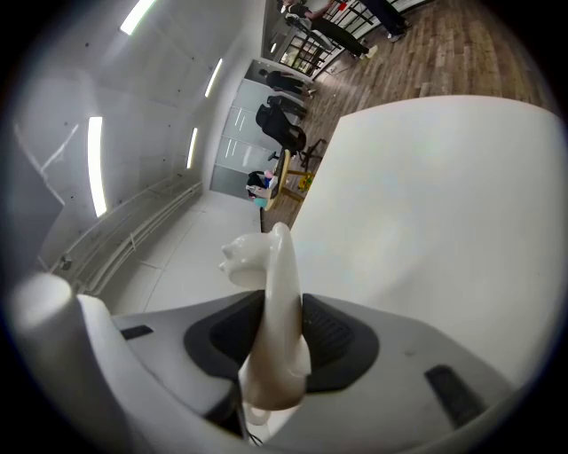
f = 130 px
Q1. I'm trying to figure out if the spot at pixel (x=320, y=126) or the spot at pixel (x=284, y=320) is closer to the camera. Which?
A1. The spot at pixel (x=284, y=320) is in front.

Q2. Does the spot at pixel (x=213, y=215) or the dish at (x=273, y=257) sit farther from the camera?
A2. It would be the spot at pixel (x=213, y=215).

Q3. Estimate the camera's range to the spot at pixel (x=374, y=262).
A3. Close to 16.7 centimetres.

